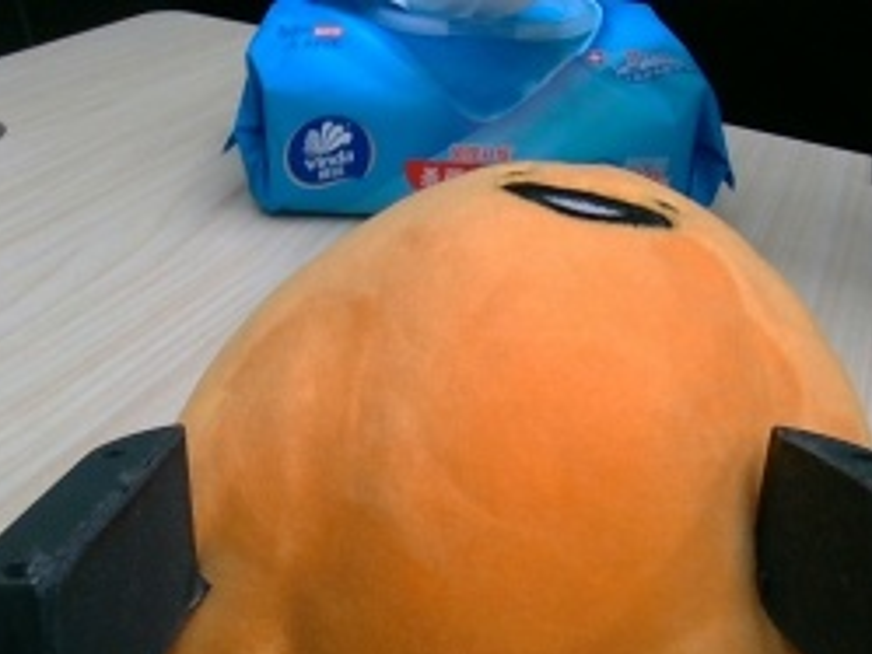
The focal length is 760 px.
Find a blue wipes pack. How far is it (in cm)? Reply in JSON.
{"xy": [407, 92], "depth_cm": 29.8}
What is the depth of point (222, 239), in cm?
31.8
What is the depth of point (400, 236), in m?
0.11
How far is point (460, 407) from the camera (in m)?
0.09
